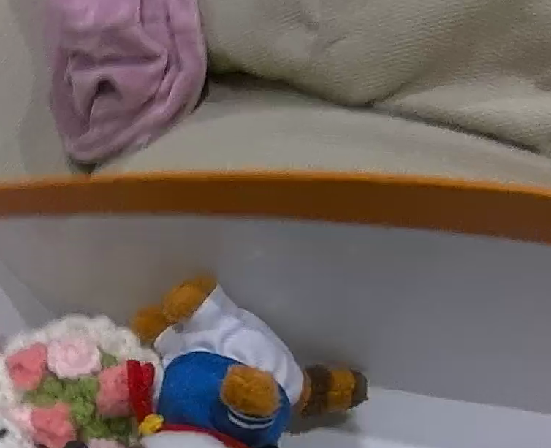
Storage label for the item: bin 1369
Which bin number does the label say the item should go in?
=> The label says the item should go in bin 1369.
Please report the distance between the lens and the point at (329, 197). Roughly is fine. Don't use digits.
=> Five inches
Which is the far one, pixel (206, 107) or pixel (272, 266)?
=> Pixel (206, 107)
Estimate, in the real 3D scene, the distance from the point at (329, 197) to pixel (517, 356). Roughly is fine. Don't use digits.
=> Three inches
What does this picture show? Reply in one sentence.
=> A brown plush toy in a white and blue outfit lies on a lower white surface beside a crocheted item with flowers, beneath an orange-edged shelf holding pink and beige fabric.
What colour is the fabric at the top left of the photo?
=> Pinkish purple
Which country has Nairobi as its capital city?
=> Nairobi is the capital city of Kenya.
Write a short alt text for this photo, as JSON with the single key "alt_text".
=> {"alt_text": "Soft toy and crocheted flowers below a shelf with an orange edge and folded fabric"}
